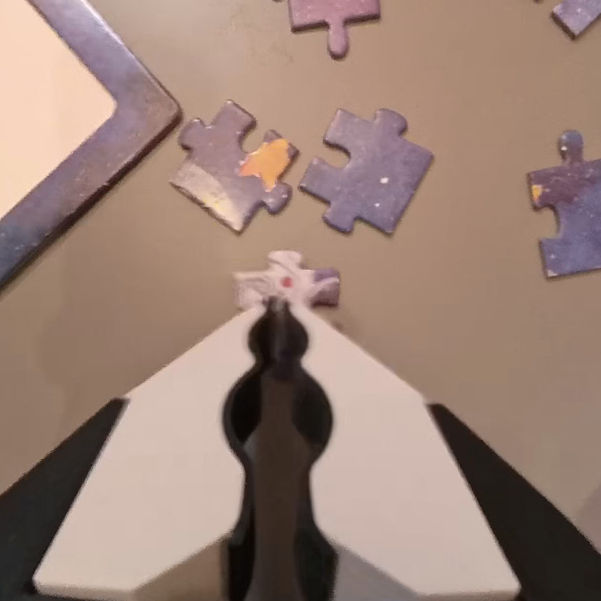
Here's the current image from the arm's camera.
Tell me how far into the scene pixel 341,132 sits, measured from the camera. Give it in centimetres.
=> roughly 16.2cm
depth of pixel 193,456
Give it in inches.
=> roughly 3.2in
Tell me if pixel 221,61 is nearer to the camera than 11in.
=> yes
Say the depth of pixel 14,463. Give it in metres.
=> roughly 0.156m
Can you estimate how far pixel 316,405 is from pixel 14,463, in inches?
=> roughly 4.5in
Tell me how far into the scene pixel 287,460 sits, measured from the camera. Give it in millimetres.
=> roughly 155mm
